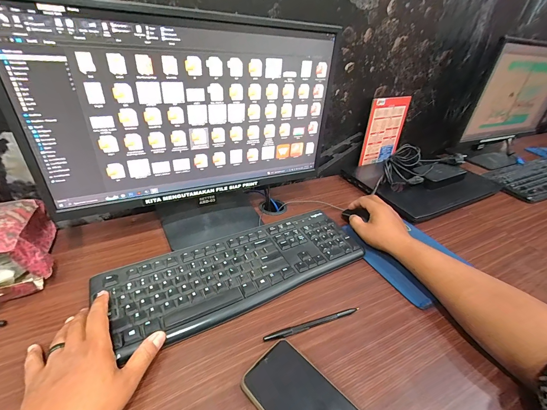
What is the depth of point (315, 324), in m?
0.380
